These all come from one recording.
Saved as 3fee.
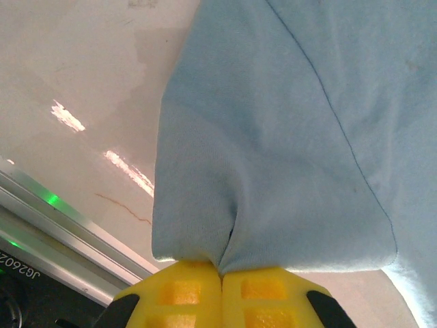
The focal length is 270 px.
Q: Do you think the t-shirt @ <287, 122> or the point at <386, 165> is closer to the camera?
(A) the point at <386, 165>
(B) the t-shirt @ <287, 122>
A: (B) the t-shirt @ <287, 122>
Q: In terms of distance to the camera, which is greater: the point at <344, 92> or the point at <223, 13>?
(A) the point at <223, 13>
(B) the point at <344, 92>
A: (B) the point at <344, 92>
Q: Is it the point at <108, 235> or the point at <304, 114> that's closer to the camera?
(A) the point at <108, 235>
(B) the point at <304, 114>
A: (B) the point at <304, 114>
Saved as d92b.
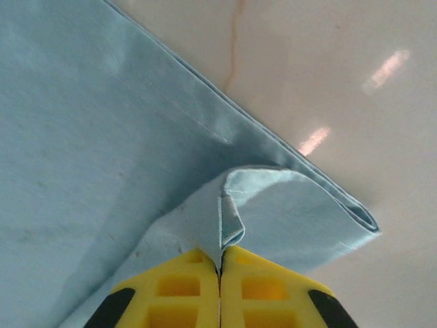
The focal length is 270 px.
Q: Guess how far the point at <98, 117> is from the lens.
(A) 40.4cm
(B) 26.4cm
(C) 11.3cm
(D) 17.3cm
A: (C) 11.3cm
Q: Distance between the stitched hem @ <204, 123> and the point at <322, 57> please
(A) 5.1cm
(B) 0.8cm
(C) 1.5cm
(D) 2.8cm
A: (A) 5.1cm
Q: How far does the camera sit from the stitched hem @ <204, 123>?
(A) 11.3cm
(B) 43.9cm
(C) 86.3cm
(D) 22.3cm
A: (A) 11.3cm
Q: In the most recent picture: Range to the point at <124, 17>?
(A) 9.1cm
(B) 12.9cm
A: (A) 9.1cm
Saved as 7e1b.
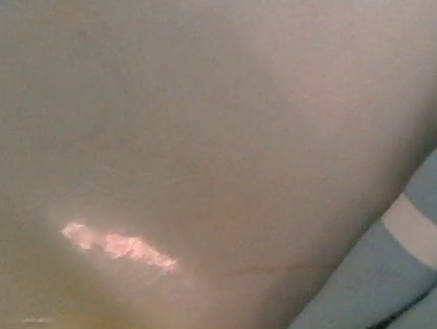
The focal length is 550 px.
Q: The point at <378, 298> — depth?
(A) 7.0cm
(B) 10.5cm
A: (A) 7.0cm
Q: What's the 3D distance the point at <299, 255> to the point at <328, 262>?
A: 0.6cm
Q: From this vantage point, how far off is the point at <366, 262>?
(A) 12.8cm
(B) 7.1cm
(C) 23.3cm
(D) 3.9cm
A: (B) 7.1cm
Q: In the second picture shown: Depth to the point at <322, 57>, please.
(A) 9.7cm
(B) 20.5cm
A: (A) 9.7cm
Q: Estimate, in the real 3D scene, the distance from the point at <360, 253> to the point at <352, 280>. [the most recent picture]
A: 0.4cm
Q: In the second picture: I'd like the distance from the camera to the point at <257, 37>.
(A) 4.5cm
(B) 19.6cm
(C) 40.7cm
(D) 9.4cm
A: (D) 9.4cm
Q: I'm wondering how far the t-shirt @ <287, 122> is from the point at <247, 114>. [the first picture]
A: 2.3cm
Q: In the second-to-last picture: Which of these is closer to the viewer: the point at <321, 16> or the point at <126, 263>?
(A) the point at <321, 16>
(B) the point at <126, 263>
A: (A) the point at <321, 16>
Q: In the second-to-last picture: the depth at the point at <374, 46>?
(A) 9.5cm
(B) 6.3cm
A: (A) 9.5cm
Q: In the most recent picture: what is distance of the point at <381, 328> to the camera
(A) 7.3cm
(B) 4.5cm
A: (A) 7.3cm
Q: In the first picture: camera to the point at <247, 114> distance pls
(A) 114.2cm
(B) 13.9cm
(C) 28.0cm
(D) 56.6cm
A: (B) 13.9cm
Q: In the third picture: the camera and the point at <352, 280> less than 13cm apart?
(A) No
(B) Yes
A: (B) Yes
